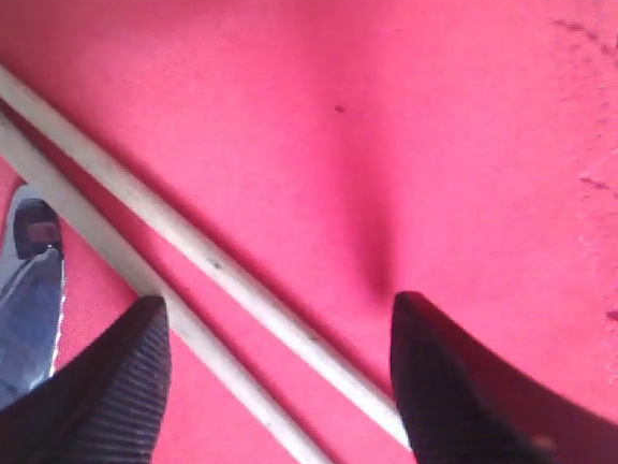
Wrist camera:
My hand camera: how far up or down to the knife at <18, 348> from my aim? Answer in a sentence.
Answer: The up/down offset of the knife at <18, 348> from the tool axis, in the gripper's own frame, is 8mm down.
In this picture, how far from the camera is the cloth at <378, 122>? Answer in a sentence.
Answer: The cloth lies at roughly 114mm from the camera.
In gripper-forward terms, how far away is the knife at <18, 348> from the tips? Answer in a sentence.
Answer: Moving straight along its axis, the tool tip reaches the level of the knife at <18, 348> after 7mm.
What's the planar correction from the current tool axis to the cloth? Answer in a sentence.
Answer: For the TCP to aim directly at the cloth, the required in-plane correction is 21mm to the right and 47mm up.
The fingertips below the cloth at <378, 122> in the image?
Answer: Yes.
